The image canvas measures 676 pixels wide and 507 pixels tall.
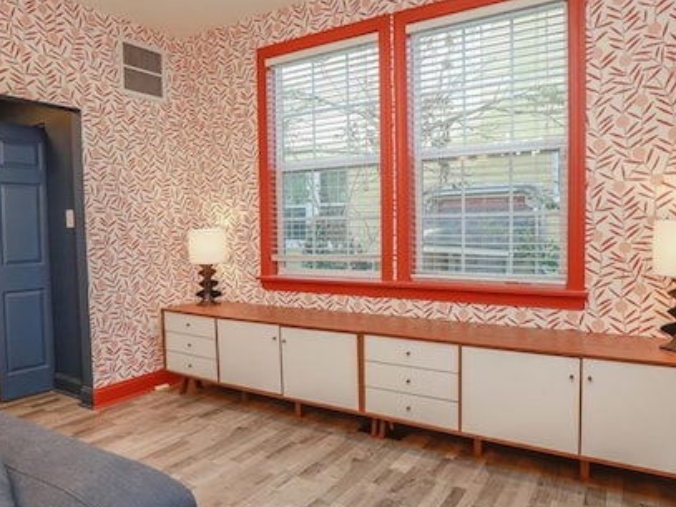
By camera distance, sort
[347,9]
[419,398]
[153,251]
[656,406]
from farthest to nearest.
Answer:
[153,251] → [347,9] → [419,398] → [656,406]

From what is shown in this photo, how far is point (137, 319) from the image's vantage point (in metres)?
3.86

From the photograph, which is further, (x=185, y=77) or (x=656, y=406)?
(x=185, y=77)

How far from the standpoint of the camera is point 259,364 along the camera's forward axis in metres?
3.37

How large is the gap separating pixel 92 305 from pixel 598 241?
10.9ft

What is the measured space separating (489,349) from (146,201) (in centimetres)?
280

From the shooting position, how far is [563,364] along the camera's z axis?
2407 millimetres

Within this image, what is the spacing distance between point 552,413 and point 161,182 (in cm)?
323

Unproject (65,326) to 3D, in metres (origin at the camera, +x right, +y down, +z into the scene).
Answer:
(-2.13, 0.57, 3.85)

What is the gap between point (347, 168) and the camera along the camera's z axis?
3.53m

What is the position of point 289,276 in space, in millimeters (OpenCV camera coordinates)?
(-370, 174, 3765)

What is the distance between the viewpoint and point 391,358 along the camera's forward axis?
287 centimetres

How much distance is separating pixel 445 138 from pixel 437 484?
6.50 ft

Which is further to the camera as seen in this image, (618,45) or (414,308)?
(414,308)

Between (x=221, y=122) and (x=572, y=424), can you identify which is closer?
(x=572, y=424)

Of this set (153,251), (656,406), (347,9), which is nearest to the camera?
(656,406)

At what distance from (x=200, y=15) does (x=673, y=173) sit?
10.7 feet

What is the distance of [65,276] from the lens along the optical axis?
381 centimetres

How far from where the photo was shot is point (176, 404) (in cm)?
359

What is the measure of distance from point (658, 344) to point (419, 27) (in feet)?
7.37

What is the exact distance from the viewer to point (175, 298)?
4.17m

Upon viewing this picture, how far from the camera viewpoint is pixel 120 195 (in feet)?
12.2

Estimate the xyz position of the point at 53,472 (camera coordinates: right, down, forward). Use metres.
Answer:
(-0.62, 0.48, 1.08)
